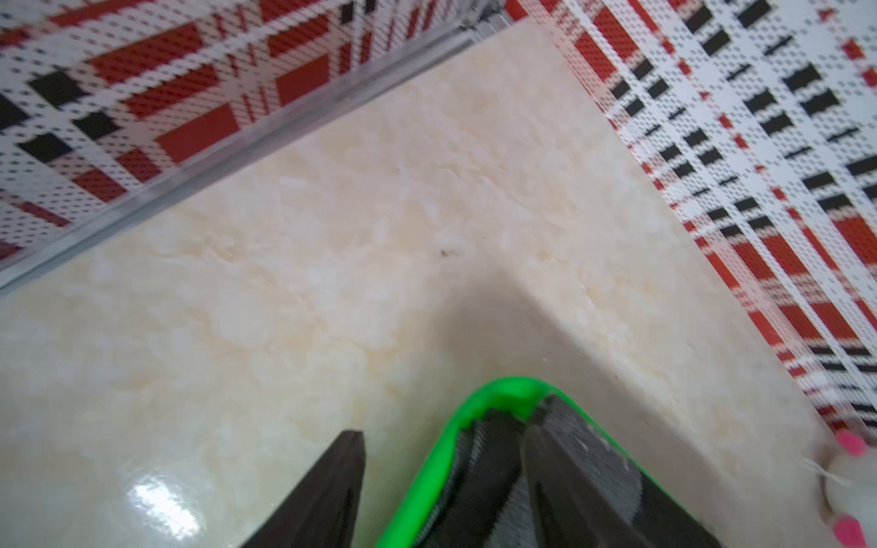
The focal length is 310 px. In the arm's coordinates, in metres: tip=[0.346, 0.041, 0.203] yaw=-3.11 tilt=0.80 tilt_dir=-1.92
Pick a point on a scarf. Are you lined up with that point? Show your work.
Scarf: pixel (485, 455)
Spot straight below the gripper: (363, 388)
Error right in the image ≈ 0.059 m
Error up in the image ≈ -0.028 m
Image right, in the arm's axes = (cos(yaw), sin(yaw)) = (cos(-3.11), sin(-3.11)) = (-1.000, -0.032)
Image up, in the arm's axes = (-sin(yaw), cos(yaw)) = (0.032, -1.000)
Move = error right × image right + error up × image up = 0.059 × (-1.000, -0.032) + (-0.028) × (0.032, -1.000) = (-0.060, 0.026) m
Target = tip + move = (0.346, 0.041) + (-0.060, 0.026) = (0.286, 0.067) m
Distance to move = √((-0.060)² + 0.026²) = 0.065 m
Lined up (within 0.02 m)? 0.065 ≥ 0.02, so no
